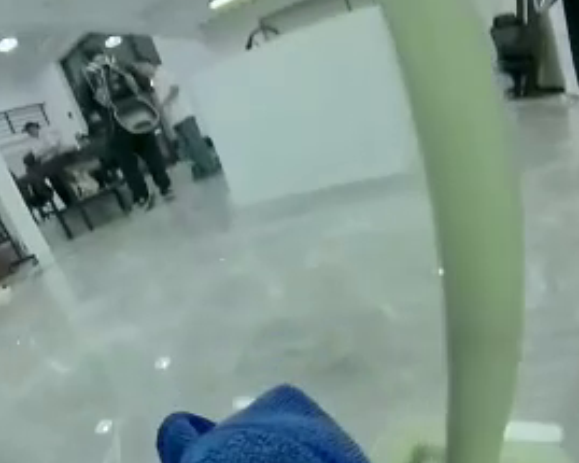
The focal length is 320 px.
Of the spot at pixel (354, 80) and the spot at pixel (117, 427), the one sitting further away is the spot at pixel (354, 80).
The camera is separated from the spot at pixel (220, 253) by 870 mm.
From the viewpoint of this photo, the spot at pixel (41, 248) is 2538 mm away.
Comparing the spot at pixel (20, 253) with the spot at pixel (67, 326), the nearer to the camera is the spot at pixel (67, 326).
Relative to the camera, the spot at pixel (87, 334) sits at a depth of 599 mm.
